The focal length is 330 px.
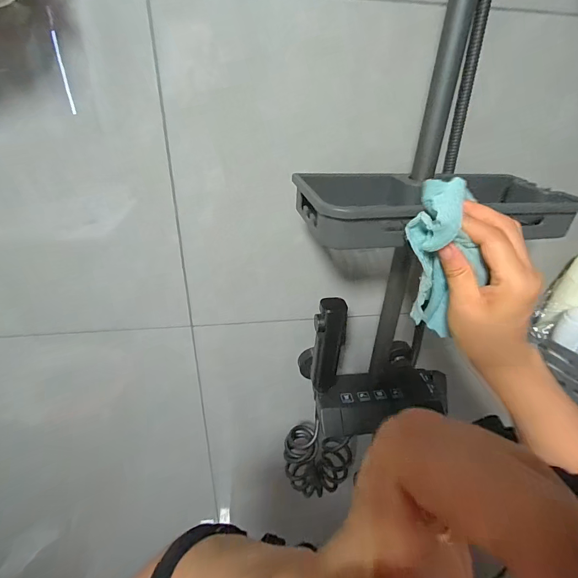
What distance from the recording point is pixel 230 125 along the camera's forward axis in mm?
360

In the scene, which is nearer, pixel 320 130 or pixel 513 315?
pixel 513 315

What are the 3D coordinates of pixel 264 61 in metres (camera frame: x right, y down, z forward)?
(-0.027, -0.241, 0.322)

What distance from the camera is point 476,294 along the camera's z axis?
0.257 m

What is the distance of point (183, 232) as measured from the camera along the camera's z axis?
421 mm

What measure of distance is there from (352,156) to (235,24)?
18.3cm

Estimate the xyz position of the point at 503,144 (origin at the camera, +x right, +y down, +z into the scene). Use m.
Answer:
(0.319, -0.218, 0.469)

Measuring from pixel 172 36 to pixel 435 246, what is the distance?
1.033 feet

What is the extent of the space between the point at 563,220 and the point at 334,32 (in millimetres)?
305

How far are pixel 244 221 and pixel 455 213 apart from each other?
270 millimetres

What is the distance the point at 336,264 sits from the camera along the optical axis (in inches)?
18.69

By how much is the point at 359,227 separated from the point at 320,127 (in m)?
0.160

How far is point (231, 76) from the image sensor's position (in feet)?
1.076

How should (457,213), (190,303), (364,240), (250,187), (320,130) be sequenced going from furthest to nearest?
(190,303), (250,187), (320,130), (364,240), (457,213)

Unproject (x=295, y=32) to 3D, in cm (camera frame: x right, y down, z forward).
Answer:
(0.5, -26.2, 30.8)

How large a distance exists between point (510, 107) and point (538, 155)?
0.081 meters

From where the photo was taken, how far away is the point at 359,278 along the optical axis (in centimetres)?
48.9

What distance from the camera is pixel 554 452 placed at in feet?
0.892

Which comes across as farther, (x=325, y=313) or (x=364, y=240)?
(x=325, y=313)

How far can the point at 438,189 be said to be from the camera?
25.9 centimetres

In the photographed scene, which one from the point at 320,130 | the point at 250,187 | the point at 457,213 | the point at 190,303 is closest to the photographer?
the point at 457,213

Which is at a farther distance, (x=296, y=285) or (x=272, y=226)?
(x=296, y=285)

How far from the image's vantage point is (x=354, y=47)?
1.050 ft
